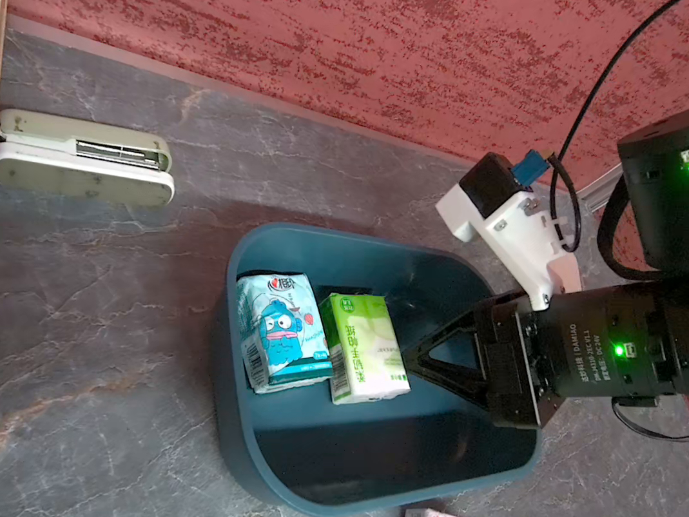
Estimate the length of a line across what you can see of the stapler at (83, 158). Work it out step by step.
True span ≈ 4.6 cm
Endpoints: (78, 196), (90, 121)
Span in pixels = sqrt((90 - 78)^2 + (196 - 121)^2) = 76 px
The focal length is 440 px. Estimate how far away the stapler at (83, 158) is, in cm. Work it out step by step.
Distance = focal length * true span / span in pixels = 440 * 4.6 / 76 = 26.6 cm
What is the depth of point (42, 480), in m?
0.217
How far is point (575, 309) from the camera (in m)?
0.237
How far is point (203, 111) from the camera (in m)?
0.377
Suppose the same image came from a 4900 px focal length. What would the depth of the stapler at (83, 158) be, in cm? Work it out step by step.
Distance = focal length * true span / span in pixels = 4900 * 4.6 / 76 = 296.6 cm
